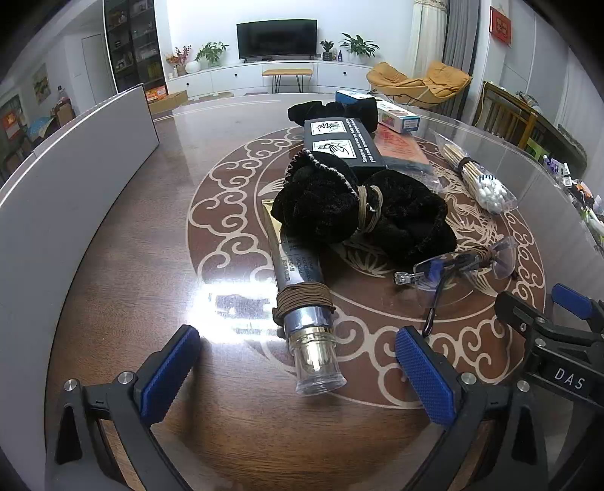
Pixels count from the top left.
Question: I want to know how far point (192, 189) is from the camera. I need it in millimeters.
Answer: 189 mm

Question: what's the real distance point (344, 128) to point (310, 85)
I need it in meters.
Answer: 2.628 m

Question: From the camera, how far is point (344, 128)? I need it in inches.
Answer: 7.0 in

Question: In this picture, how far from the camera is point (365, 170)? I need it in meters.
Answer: 0.141 m

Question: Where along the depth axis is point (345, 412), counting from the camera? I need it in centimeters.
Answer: 9.1 cm

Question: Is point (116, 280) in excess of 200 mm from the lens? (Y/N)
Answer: N

